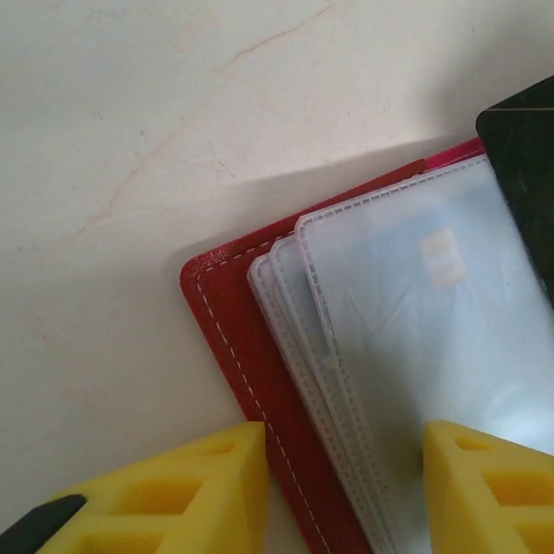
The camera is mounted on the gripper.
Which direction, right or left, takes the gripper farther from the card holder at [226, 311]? right
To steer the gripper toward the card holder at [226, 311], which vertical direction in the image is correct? up
